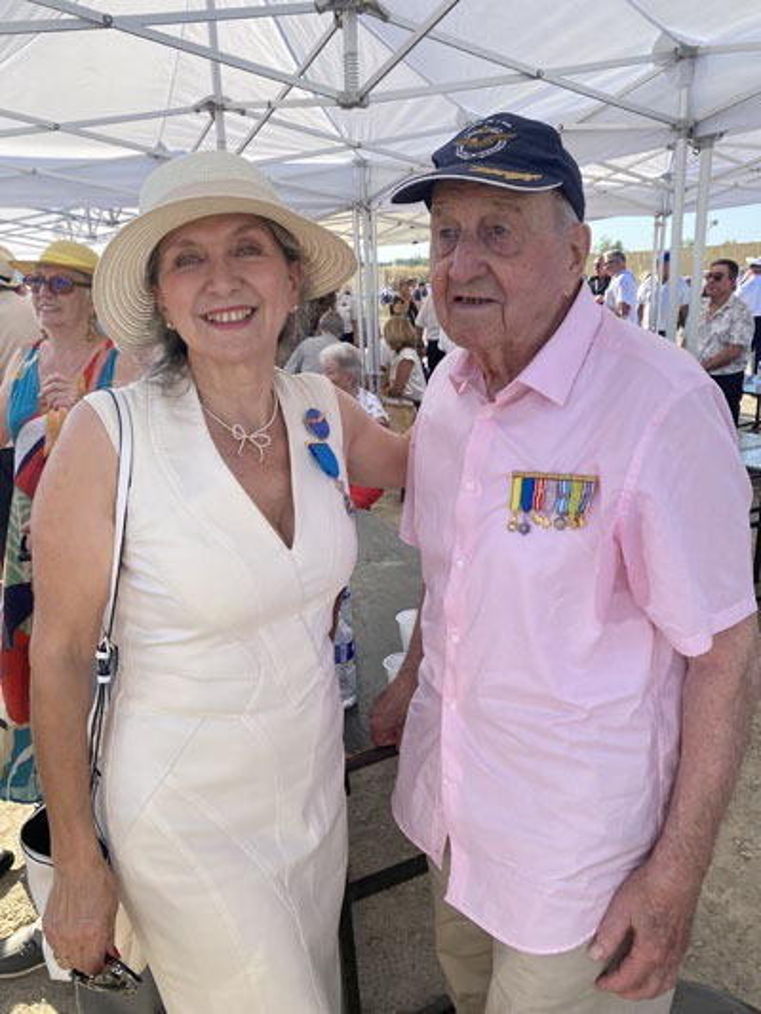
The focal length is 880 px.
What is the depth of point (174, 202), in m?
1.024
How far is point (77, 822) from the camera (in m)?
0.994
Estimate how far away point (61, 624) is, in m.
0.983
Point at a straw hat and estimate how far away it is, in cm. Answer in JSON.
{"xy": [187, 206], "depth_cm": 103.8}
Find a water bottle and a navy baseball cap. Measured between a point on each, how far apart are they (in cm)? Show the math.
Water bottle: at (345, 653), depth ≈ 137.8 cm
Navy baseball cap: at (503, 160), depth ≈ 96.3 cm
Difference in the image plane ≈ 63.7 cm
Depth difference = 137.8 - 96.3 = 41.5 cm
Total distance = √(difference in the image plane² + depth difference²) = √(63.7² + 41.5²) = 76.0 cm
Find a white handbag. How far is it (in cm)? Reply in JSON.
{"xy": [96, 731], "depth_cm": 101.9}
